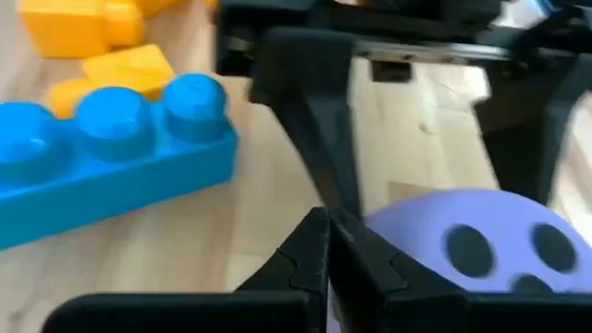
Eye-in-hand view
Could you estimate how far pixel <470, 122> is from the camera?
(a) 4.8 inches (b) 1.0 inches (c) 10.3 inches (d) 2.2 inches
c
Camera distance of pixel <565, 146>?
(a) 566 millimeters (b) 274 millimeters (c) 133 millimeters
b
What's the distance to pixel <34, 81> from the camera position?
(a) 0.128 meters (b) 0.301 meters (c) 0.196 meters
c
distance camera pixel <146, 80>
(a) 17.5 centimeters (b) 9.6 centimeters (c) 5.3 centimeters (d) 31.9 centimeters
a
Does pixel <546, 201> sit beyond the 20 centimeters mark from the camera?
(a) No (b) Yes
a
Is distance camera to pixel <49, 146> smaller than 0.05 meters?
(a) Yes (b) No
b
